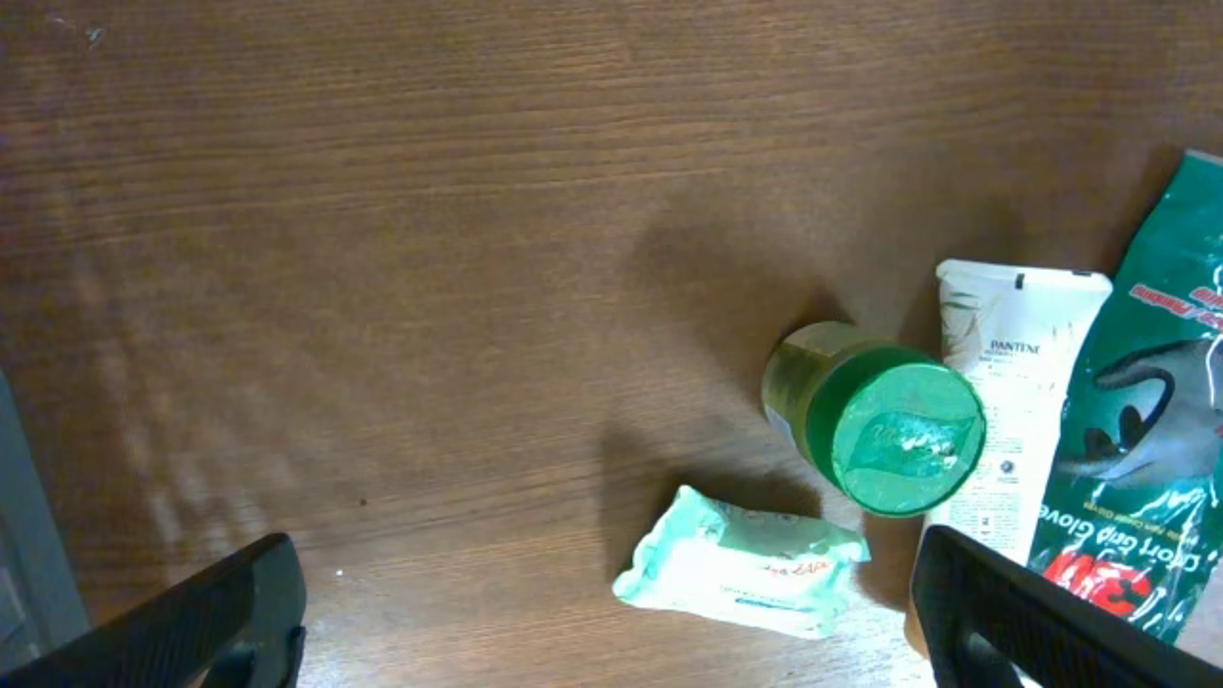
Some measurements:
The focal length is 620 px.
If this photo were cut into a left photo and a right photo, which one, right or left, would the green-lidded jar mostly fit into?
right
After a quarter turn clockwise of the image, which of the green-lidded jar or the green packet at x=746, y=566 lies closer to the right edge?
the green-lidded jar
